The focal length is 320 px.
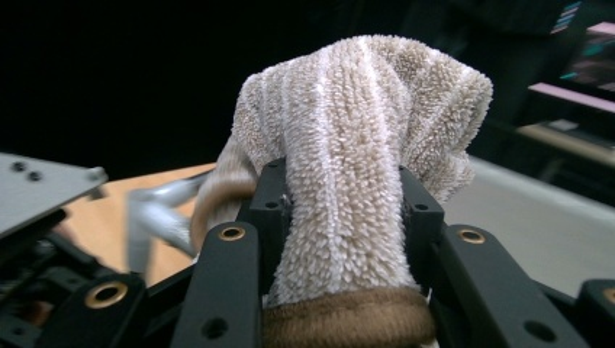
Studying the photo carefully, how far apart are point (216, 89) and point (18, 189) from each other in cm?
123.3

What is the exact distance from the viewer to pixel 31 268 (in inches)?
6.29

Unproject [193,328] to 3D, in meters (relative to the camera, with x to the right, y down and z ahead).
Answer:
(-0.017, 0.024, 0.048)

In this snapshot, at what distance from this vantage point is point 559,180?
4.884ft

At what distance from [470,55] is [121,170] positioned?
191.1cm

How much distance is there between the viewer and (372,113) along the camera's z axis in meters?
0.091

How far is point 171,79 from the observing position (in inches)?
45.02

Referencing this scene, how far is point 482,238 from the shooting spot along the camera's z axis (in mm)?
71

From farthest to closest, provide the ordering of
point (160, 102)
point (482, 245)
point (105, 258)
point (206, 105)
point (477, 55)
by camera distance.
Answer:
point (477, 55) > point (206, 105) > point (160, 102) > point (105, 258) > point (482, 245)

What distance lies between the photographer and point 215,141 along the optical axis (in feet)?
4.591

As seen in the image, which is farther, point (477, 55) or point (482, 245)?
point (477, 55)

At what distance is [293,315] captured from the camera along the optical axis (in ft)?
0.227

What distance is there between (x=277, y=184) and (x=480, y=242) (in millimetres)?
51

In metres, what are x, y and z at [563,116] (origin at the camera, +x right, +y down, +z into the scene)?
(1.141, -0.254, 1.391)

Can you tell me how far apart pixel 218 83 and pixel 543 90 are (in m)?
1.408

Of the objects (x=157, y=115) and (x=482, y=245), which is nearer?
(x=482, y=245)

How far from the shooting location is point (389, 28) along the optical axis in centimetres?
151.6

